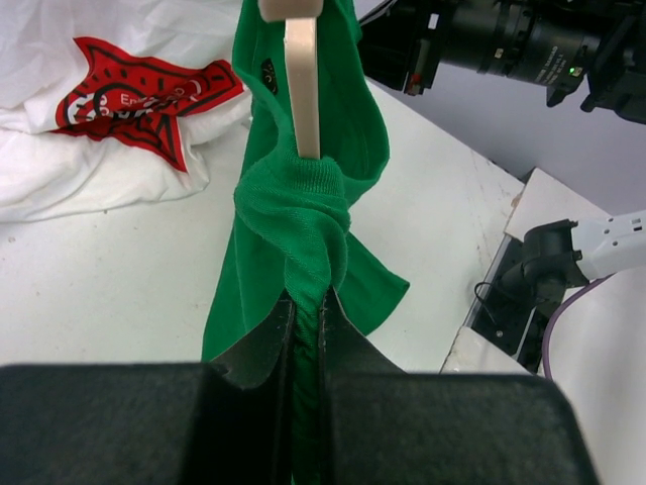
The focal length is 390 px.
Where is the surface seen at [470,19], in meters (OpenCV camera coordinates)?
(0.105, -0.167, 0.288)

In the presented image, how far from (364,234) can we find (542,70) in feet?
1.160

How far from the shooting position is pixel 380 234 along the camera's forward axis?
24.38 inches

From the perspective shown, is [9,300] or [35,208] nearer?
[9,300]

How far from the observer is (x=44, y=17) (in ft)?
1.452

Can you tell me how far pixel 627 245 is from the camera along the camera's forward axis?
0.438m

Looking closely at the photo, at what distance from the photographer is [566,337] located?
1.963 feet

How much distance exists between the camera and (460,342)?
0.557 meters

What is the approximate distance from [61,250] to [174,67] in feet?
0.880

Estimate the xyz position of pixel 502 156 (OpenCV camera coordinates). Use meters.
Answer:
(0.348, -0.180, 0.789)

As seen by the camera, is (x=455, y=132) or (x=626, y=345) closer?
(x=626, y=345)

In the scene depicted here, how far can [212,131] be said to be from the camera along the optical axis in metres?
0.541

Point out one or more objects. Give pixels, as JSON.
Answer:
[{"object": "hanger", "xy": [303, 92]}]

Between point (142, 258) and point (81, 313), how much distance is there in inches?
3.77

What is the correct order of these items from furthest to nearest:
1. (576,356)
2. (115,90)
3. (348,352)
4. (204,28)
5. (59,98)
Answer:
(576,356) → (59,98) → (115,90) → (204,28) → (348,352)

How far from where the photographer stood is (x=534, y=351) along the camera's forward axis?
577 mm

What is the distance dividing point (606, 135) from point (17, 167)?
898 millimetres

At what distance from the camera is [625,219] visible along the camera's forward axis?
450 millimetres
